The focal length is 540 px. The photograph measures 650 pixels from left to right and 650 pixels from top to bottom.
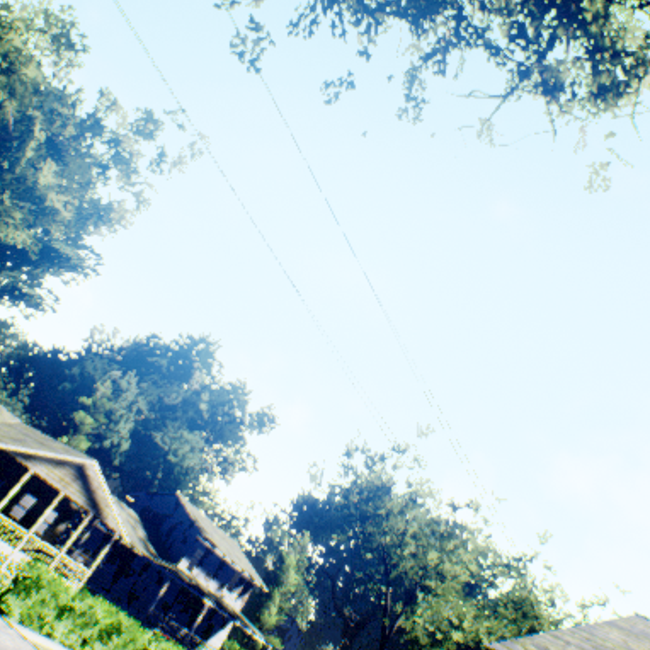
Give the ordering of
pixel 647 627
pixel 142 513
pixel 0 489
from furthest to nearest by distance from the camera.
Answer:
pixel 142 513
pixel 0 489
pixel 647 627

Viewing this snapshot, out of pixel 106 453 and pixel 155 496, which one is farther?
pixel 106 453

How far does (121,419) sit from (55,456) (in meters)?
32.1

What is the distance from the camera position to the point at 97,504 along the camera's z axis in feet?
115

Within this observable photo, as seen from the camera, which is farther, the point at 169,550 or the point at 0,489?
the point at 169,550

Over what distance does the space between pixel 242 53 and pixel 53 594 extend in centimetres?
2327

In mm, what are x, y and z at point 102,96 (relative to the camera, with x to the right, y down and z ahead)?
(-10712, -11181, 25293)

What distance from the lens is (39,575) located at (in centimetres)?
2261

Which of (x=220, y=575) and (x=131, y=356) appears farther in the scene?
(x=131, y=356)

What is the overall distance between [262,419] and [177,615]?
93.8ft

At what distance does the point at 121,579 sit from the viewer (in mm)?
45850

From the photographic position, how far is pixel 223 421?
7319 centimetres

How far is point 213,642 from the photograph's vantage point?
5413cm

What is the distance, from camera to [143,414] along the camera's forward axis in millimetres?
68841

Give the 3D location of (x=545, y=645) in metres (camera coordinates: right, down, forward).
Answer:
(1.83, 2.59, 4.84)

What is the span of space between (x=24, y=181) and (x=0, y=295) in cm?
4509

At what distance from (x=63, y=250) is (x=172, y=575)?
3428 cm

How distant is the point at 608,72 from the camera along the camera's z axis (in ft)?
29.0

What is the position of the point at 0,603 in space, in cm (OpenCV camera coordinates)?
(-1196, 1003, 2195)

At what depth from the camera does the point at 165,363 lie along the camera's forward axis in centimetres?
7801

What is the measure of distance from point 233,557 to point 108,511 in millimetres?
21956

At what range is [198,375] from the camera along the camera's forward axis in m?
74.9

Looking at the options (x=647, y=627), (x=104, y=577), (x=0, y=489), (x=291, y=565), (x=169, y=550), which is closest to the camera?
(x=647, y=627)
